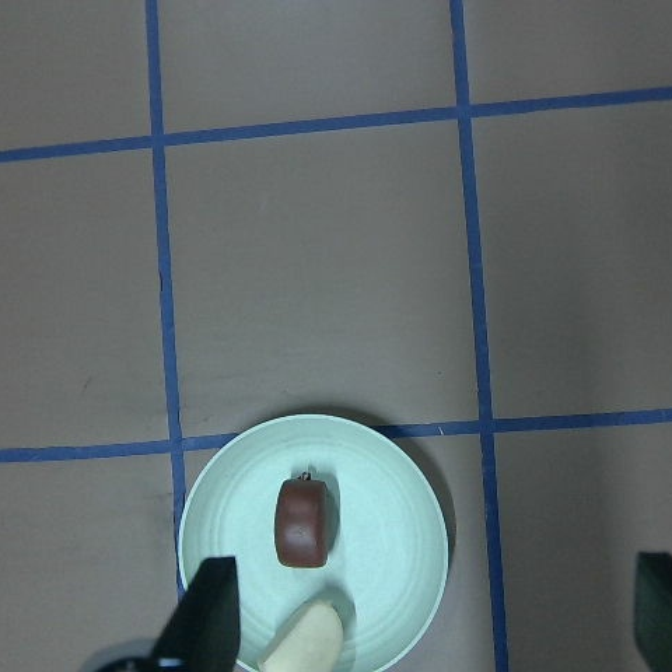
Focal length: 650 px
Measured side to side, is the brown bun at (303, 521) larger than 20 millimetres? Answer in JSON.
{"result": true}
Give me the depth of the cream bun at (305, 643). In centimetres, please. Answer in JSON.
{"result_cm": 46.0}
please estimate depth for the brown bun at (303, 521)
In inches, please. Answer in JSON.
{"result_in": 18.2}
